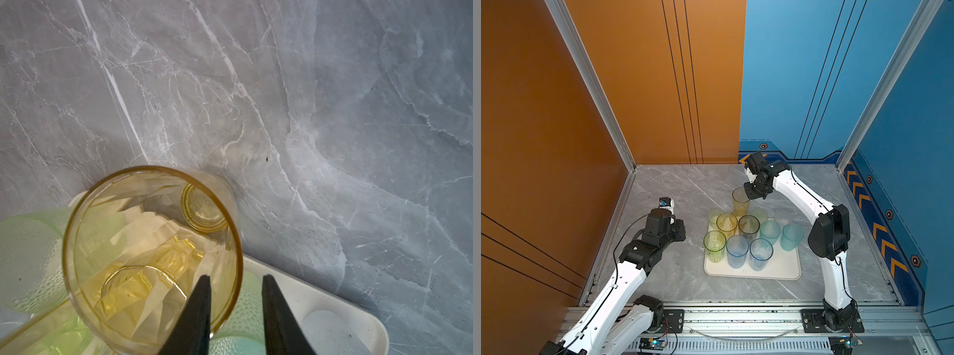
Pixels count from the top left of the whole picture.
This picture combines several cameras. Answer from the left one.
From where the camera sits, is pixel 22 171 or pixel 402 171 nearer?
pixel 402 171

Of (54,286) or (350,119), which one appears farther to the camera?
(350,119)

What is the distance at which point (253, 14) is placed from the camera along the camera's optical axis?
0.697ft

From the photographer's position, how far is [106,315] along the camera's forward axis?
0.102m

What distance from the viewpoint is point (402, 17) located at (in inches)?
8.04

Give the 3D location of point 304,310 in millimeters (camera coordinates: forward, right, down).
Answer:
(231, 78, 142)

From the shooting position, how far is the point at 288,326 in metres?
0.066

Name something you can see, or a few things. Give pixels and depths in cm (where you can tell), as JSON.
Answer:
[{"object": "yellow glass", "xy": [134, 240]}, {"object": "cream tray", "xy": [346, 304], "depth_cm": 22.2}]

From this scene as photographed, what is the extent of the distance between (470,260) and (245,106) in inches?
11.73

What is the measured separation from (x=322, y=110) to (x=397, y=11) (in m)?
0.123

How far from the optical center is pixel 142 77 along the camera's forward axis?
0.224 meters

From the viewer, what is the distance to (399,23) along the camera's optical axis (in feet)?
0.671

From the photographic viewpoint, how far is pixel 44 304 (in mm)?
161

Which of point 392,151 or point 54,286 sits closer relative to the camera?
point 54,286

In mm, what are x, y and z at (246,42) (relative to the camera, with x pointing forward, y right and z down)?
(215, 12, -139)

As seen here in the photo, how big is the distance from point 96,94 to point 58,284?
18.3 cm

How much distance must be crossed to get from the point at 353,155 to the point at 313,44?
12.3 cm

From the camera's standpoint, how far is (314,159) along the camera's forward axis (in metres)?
0.221
